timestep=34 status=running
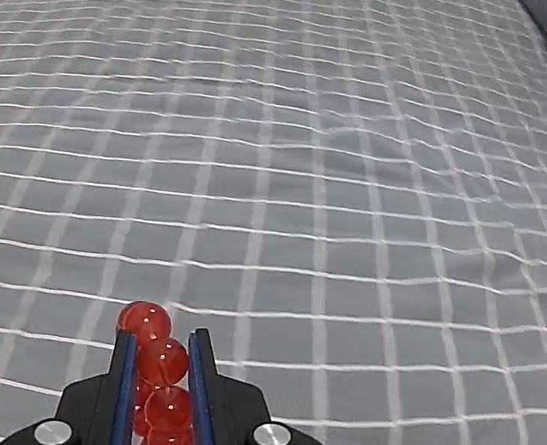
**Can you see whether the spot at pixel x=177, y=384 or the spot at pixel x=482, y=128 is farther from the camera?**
spot at pixel x=482, y=128

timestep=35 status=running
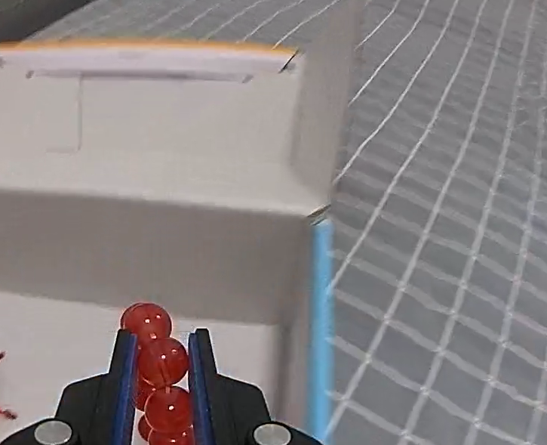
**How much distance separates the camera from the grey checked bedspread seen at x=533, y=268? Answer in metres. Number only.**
0.403

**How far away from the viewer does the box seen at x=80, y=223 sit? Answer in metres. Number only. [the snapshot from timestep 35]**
0.257

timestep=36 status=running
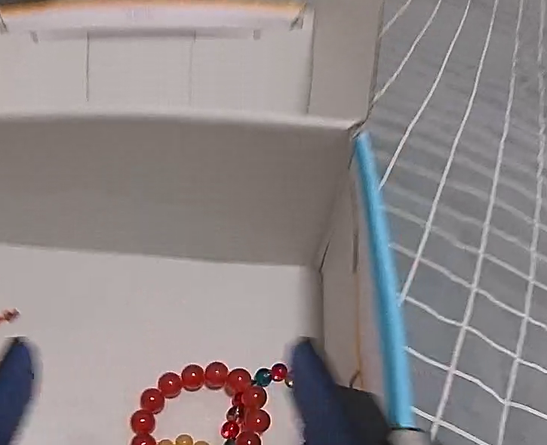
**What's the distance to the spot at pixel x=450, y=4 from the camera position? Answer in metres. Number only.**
0.732

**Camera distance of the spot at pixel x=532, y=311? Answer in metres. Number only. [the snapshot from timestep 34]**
0.341

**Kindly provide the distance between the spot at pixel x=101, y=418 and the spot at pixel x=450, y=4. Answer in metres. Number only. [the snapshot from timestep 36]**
0.822

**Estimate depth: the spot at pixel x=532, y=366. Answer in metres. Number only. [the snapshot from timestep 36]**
0.285

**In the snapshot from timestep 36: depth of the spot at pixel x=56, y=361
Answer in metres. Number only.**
0.254

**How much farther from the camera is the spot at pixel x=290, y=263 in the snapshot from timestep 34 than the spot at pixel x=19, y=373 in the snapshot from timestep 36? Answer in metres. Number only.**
0.248

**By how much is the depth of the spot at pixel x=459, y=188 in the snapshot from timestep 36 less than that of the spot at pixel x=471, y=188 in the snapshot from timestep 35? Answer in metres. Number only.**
0.067

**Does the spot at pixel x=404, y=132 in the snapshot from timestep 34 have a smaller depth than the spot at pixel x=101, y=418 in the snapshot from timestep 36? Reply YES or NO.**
NO

